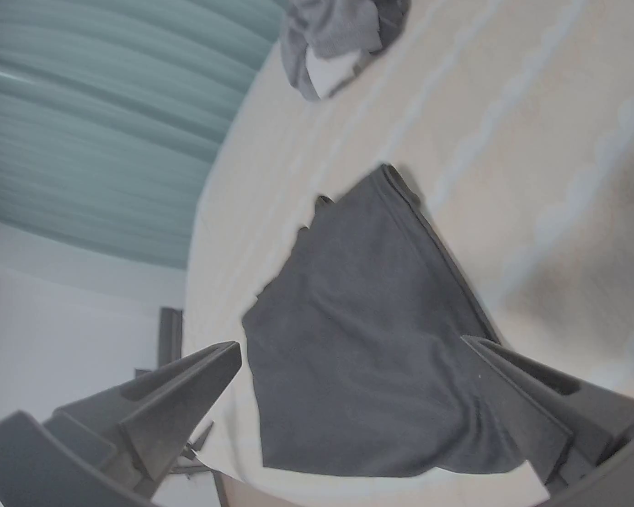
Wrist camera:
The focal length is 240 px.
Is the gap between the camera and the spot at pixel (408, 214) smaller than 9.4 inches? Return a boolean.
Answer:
True
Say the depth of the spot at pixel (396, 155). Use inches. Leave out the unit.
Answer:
7
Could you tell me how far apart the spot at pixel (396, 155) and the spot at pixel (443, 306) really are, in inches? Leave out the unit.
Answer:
5
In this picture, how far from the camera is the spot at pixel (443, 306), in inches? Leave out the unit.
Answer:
5
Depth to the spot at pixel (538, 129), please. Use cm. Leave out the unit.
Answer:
9
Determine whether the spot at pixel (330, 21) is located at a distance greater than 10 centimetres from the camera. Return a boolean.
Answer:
True
